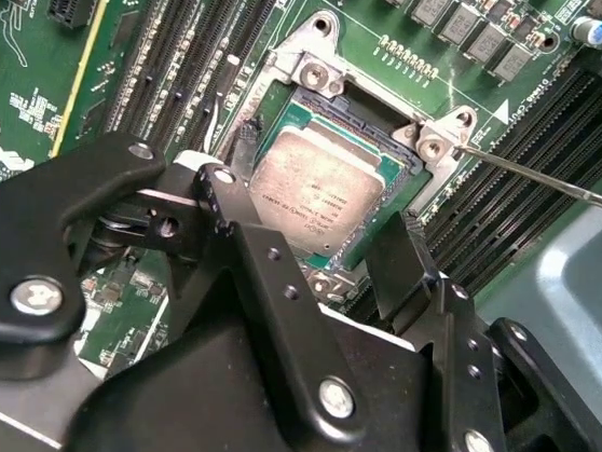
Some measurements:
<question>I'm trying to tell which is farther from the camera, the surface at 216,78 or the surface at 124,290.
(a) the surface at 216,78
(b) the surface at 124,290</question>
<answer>b</answer>
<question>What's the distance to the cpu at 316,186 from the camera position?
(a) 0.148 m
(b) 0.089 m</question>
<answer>a</answer>
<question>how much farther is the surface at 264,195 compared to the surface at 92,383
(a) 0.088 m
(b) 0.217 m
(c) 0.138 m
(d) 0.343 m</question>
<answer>a</answer>
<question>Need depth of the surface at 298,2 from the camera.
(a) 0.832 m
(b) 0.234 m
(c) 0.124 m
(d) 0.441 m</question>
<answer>c</answer>
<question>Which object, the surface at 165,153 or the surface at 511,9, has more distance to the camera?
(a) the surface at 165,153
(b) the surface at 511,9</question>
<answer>a</answer>
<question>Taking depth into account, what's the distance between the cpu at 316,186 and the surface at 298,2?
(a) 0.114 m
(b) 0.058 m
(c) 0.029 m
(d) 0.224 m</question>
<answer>b</answer>
